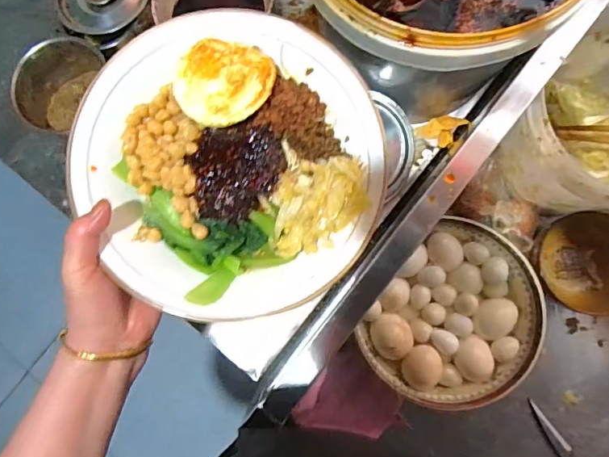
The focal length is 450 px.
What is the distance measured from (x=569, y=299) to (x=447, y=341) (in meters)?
0.182

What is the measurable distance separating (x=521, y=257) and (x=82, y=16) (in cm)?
57.8

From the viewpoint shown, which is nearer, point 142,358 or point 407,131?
point 142,358

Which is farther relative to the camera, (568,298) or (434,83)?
(568,298)

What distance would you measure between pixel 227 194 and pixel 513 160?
37.6 cm

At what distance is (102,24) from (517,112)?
462mm

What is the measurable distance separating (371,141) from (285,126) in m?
0.063

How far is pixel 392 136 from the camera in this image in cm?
46.5

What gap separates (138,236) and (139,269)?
0.031 m

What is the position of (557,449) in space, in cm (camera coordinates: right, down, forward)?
(30.0, 26.5, 58.3)

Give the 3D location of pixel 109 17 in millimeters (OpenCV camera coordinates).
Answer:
(-234, -252, 516)

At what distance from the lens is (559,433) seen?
587mm

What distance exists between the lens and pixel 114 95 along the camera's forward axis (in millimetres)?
325

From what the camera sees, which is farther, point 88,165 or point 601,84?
point 601,84

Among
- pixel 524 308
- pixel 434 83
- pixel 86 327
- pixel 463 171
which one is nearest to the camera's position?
pixel 86 327

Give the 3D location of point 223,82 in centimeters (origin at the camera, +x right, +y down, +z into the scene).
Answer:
(-5.9, -10.5, 31.9)

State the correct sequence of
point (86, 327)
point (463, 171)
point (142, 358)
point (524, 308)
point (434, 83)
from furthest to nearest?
point (524, 308), point (434, 83), point (463, 171), point (142, 358), point (86, 327)

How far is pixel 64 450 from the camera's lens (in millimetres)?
297

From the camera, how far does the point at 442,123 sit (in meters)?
0.521

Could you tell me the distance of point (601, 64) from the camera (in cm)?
59.0

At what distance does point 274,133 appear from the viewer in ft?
1.074

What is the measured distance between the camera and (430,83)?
48.5 cm

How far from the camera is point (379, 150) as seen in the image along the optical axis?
13.07 inches
